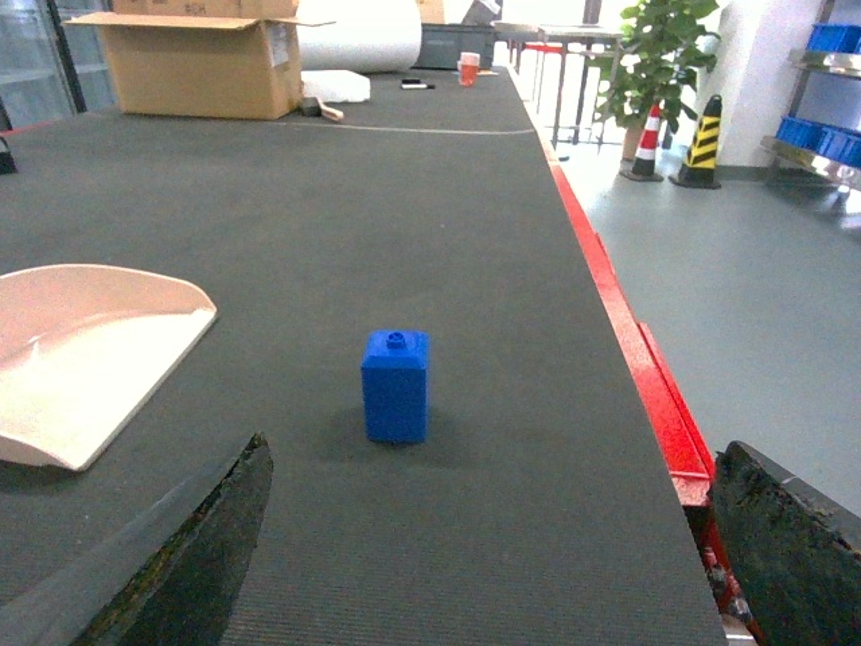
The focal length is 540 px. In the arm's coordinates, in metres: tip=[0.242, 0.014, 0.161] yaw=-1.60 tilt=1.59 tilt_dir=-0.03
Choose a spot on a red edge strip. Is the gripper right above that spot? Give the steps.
Red edge strip: pixel (689, 458)
Where the gripper would land: below the image
Gap right in the image ~ 0.184 m
Gap up in the image ~ 0.235 m
Image right, in the arm's axes = (cos(yaw), sin(yaw)) = (cos(-1.60), sin(-1.60)) = (-0.029, -1.000)
Image up, in the arm's axes = (-sin(yaw), cos(yaw)) = (1.000, -0.029)
Move = gap right * image right + gap up * image up = 0.184 * (-0.029, -1.000) + 0.235 * (1.000, -0.029) = (0.230, -0.191) m
Goal = tip + move = (0.242, 0.014) + (0.230, -0.191) = (0.472, -0.177) m
Distance to move = sqrt(0.230**2 + (-0.191)**2) = 0.299 m
Lined up (within 0.02 m)? 0.299 >= 0.02, so no
